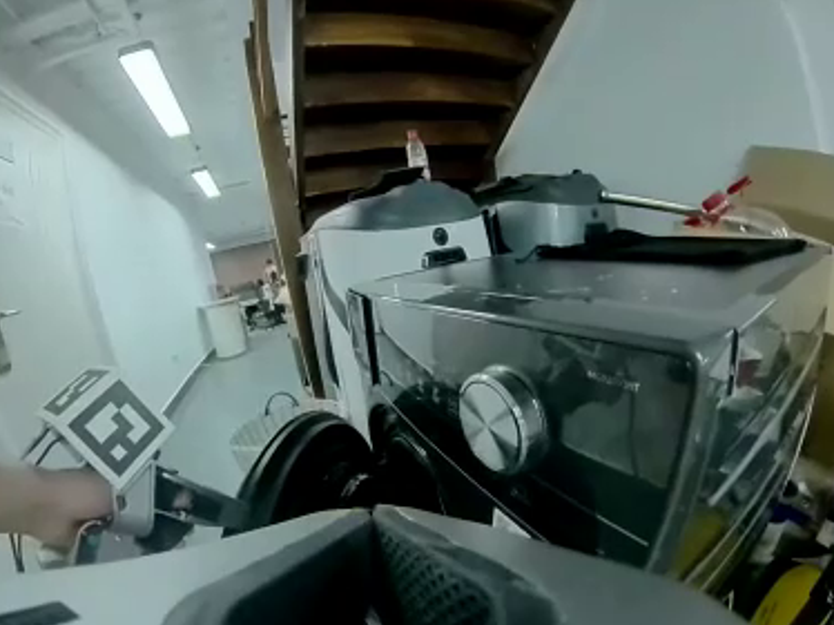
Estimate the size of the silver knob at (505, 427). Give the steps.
True size ≈ 6.1 cm
Endpoints: (479, 374), (526, 468)
Size in pixels = √((526 - 479)² + (468 - 374)²) = 105 px
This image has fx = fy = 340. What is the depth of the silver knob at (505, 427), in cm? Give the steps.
Depth = focal length · true size / size in pixels = 340 · 6.1 / 105 = 19.8 cm
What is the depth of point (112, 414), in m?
0.20
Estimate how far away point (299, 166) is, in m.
1.56
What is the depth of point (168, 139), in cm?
272.6
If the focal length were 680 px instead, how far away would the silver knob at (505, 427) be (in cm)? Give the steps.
Depth = focal length · true size / size in pixels = 680 · 6.1 / 105 = 39.5 cm
